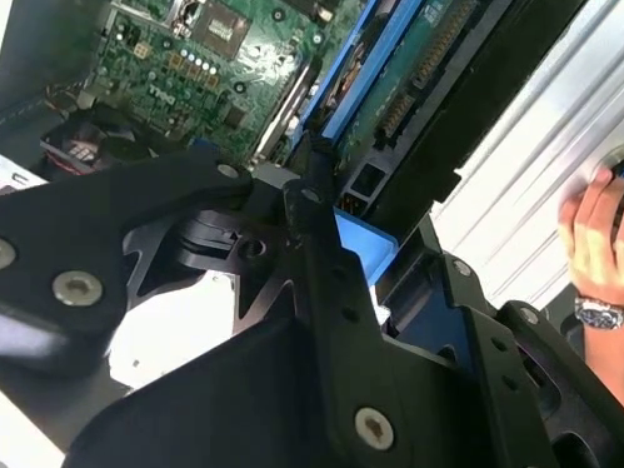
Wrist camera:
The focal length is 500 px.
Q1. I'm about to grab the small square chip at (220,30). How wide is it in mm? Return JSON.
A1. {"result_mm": 41}

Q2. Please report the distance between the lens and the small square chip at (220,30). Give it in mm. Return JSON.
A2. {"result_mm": 438}

